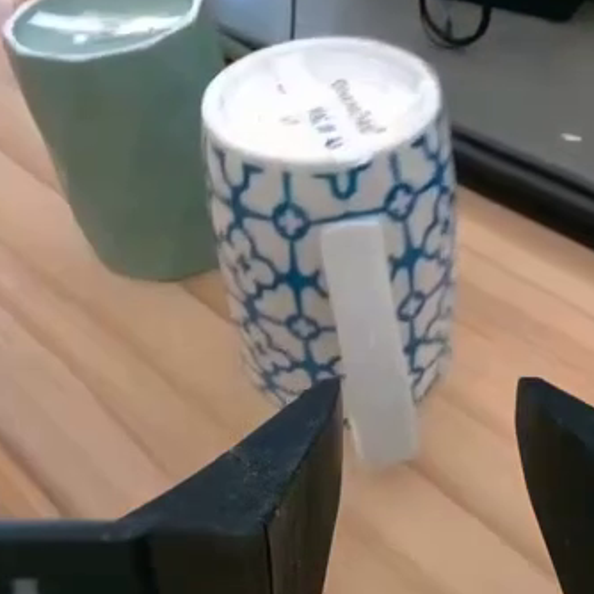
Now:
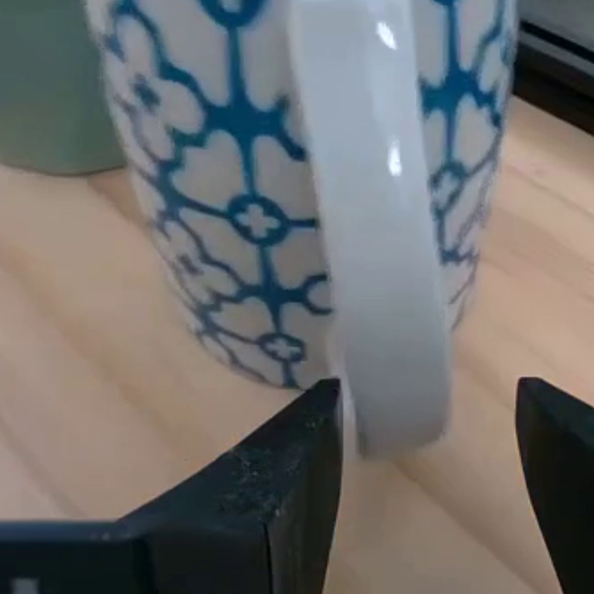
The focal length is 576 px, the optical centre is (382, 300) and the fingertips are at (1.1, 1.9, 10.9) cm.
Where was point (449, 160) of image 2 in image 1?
[412, 291]
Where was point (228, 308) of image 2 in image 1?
[283, 374]
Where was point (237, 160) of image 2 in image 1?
[292, 298]
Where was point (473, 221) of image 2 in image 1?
[436, 319]
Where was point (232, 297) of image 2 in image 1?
[286, 368]
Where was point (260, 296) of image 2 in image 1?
[303, 368]
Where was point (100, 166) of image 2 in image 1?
[187, 272]
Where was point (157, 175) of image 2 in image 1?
[245, 300]
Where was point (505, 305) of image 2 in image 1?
[483, 358]
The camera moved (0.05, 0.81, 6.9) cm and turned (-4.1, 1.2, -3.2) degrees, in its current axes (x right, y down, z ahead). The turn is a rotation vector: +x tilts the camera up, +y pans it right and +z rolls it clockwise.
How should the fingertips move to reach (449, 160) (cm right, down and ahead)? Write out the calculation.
Same point in image 1: (412, 291)
Lens distortion: small
With the camera's turn undone = (412, 291) rotated by (4.1, -1.2, 3.2) degrees = (402, 251)
Disparity in y = 251 - 160 = 91 px
Pixels from centre = 251 - 300 = -49 px
Depth = (focal length * move down - pixels from centre * move ahead) / disparity = (576 * 0.81 - (-49) * 6.9) / 91 = (466.56 - (-338.1)) / 91 = 804.66 / 91 = 8.8 cm
Right of the camera = (x - centre x) * depth / focal length = (449 - 382) * 8.8 / 576 = 1.0 cm
Down from the camera = (y - centre y) * depth / focal length = (160 - 300) * 8.8 / 576 = -2.1 cm
Offset = (right, down, depth) - fingertips = (1.0, -2.1, 8.8) - (1.1, 1.9, 10.9) = (-0.1, -4.0, -2.1) cm
Between the fingers? no
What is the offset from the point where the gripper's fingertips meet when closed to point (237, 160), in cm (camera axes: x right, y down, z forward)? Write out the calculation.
Same point in image 1: (292, 298)
Lens distortion: small
With the camera's turn undone = (292, 298) rotated by (4.1, -1.2, 3.2) degrees = (281, 251)
Disparity in y = 251 - 160 = 91 px
Pixels from centre = 251 - 300 = -49 px
Depth = (focal length * move down - pixels from centre * move ahead) / disparity = (576 * 0.81 - (-49) * 6.9) / 91 = (466.56 - (-338.1)) / 91 = 804.66 / 91 = 8.8 cm
Right of the camera = (x - centre x) * depth / focal length = (237 - 382) * 8.8 / 576 = -2.2 cm
Down from the camera = (y - centre y) * depth / focal length = (160 - 300) * 8.8 / 576 = -2.1 cm
Offset = (right, down, depth) - fingertips = (-2.2, -2.1, 8.8) - (1.1, 1.9, 10.9) = (-3.3, -4.0, -2.1) cm
Between the fingers? no
